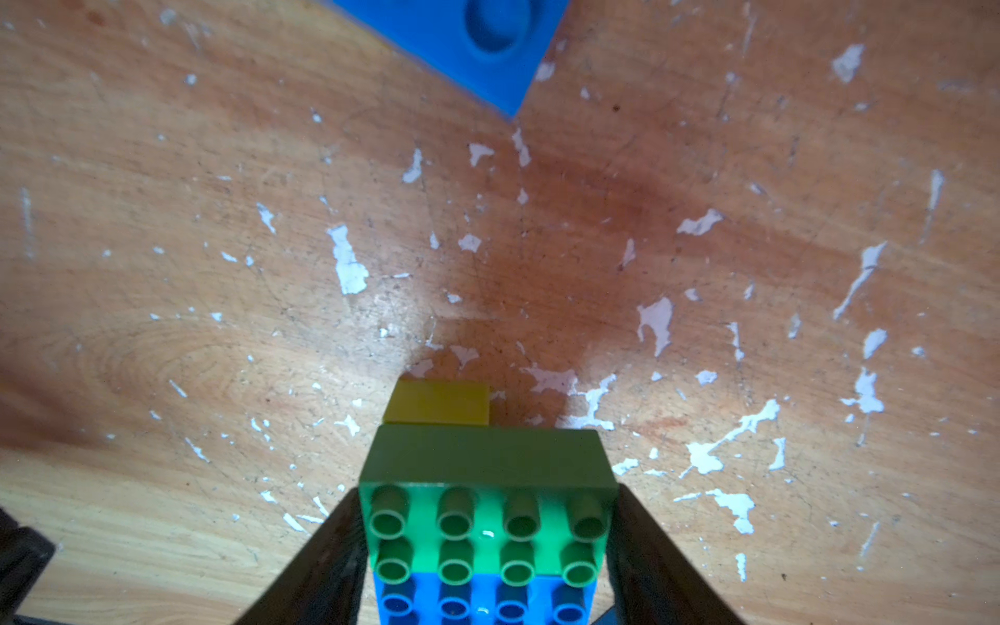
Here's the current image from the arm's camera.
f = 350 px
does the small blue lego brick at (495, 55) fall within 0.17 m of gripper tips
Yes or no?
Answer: Yes.
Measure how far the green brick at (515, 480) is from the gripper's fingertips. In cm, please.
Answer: 2.2 cm.
